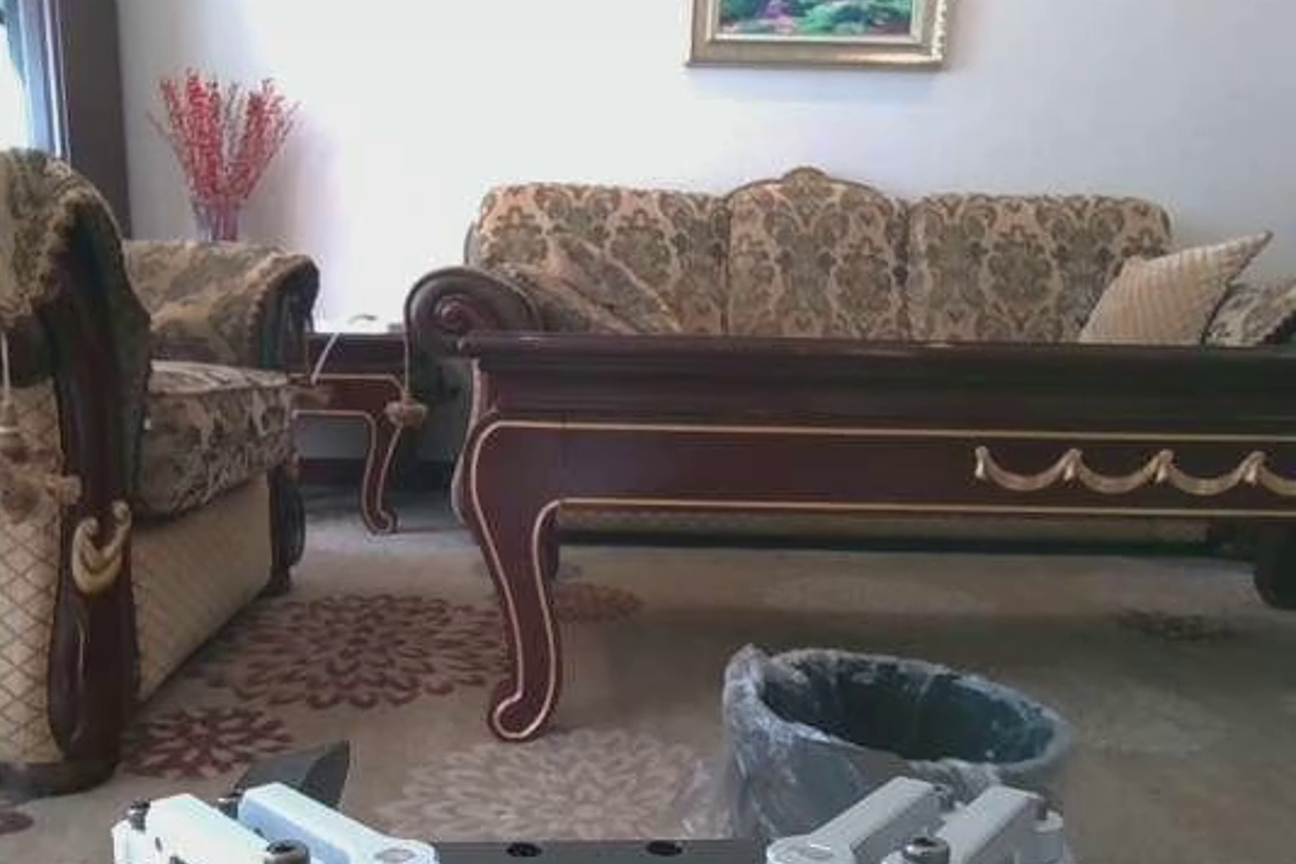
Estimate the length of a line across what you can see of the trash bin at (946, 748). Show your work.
True size ~ 20.6 cm
Opposite edges: (726, 742), (1066, 752)
Size in pixels = sqrt((1066 - 726)**2 + (752 - 742)**2) = 340 px
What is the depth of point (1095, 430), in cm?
112.4
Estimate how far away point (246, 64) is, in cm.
298.5
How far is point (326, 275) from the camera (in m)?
3.09
